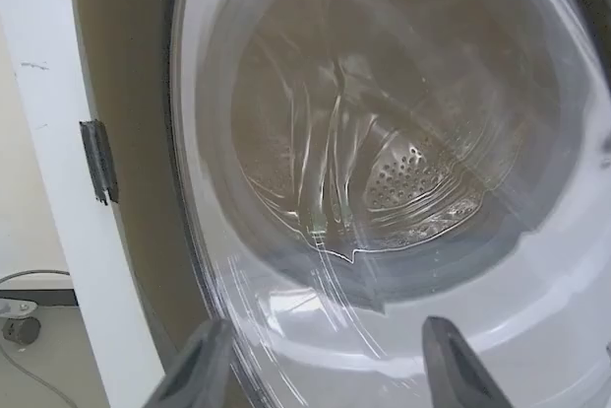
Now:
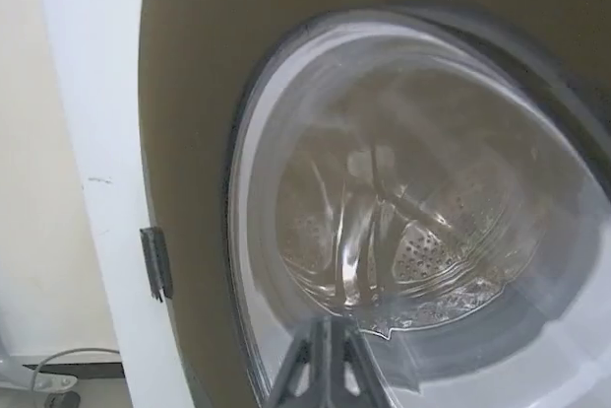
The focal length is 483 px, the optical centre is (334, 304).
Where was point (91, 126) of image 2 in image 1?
[21, 3]
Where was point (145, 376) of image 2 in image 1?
[94, 290]
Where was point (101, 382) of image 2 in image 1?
[62, 310]
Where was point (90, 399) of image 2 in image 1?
[50, 326]
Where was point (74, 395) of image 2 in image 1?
[33, 321]
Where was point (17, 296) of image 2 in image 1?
out of view
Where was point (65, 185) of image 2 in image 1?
[14, 95]
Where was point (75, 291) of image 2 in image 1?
[30, 212]
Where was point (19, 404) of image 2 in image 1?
out of view
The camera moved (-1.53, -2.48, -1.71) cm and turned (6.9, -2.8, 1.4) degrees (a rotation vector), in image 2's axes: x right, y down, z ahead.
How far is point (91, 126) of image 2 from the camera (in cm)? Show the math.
In image 1: (21, 3)
Lens distortion: too large to triangulate
Depth ~ 38.5 cm
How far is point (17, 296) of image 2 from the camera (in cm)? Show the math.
In image 1: out of view, so can't triangulate
Depth ~ 101.1 cm
